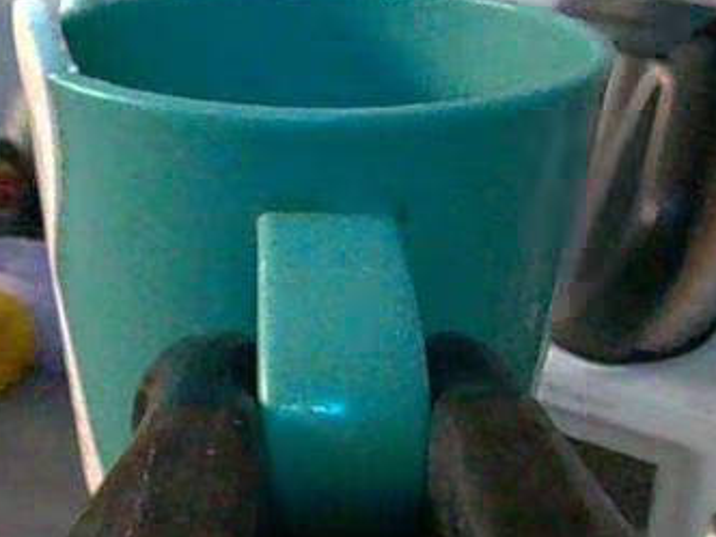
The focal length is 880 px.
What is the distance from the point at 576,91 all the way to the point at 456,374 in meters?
0.051

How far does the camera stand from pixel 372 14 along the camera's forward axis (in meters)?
0.179

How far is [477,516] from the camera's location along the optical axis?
0.065 meters

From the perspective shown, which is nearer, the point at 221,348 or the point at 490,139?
the point at 221,348

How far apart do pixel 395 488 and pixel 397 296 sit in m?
0.021

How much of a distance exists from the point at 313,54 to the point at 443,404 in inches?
4.68

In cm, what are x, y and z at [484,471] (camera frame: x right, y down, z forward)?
(1.0, 1.6, 6.8)

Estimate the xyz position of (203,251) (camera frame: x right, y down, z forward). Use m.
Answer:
(-0.019, -0.002, 0.105)

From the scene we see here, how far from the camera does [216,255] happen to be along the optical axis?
0.343 feet

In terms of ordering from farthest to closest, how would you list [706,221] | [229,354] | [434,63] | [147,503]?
[706,221], [434,63], [229,354], [147,503]

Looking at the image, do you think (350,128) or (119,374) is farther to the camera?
(119,374)

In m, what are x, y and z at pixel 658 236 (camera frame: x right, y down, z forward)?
(0.133, -0.014, 0.414)

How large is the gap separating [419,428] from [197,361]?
0.022m

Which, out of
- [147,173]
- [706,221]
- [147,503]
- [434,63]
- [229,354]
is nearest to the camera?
[147,503]

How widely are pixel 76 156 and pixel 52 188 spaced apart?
1.3 cm

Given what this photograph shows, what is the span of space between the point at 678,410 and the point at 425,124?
0.415m

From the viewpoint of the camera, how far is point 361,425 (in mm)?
73

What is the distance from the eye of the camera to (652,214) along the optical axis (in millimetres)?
421

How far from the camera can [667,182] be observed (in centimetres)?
42.0

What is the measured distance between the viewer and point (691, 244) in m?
0.417

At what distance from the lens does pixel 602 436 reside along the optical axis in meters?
0.460

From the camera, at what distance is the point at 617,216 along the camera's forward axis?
45.2 centimetres
